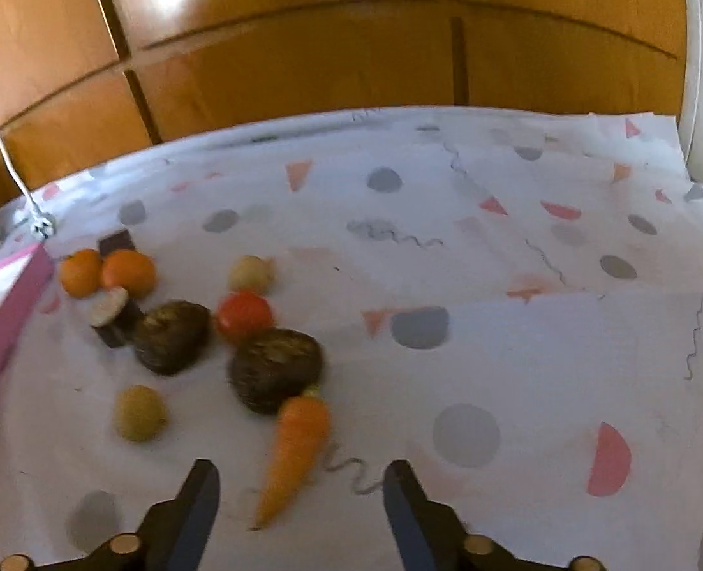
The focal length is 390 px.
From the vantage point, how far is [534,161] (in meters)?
0.315

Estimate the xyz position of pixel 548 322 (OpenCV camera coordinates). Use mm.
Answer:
(109, 16, 198)

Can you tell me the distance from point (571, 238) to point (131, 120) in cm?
50.7

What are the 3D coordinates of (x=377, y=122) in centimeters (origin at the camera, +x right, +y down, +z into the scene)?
(3.5, -19.2, 43.3)

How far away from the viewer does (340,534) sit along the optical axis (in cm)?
12.4

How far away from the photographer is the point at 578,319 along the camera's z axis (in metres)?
0.197

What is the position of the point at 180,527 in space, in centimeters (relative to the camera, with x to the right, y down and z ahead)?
(-3.6, 5.1, 6.7)

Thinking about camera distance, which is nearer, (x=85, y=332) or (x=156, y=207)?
(x=85, y=332)

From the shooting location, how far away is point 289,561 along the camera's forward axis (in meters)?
0.116

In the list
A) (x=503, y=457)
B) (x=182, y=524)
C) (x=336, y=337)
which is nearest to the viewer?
(x=182, y=524)

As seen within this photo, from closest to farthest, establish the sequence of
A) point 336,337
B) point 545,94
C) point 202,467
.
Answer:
point 202,467 < point 336,337 < point 545,94

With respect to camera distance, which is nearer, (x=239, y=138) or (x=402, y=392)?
(x=402, y=392)

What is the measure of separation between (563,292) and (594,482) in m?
0.123

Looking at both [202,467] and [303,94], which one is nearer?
[202,467]

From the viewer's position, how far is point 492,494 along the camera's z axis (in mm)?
133

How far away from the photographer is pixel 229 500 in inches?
5.38

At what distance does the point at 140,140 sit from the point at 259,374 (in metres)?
0.438

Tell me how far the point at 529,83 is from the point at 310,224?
0.362 m

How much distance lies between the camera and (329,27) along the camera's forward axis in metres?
0.384

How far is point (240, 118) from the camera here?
1.468 ft

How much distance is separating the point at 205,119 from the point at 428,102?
0.273 m

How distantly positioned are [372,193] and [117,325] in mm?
216

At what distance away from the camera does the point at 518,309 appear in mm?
207
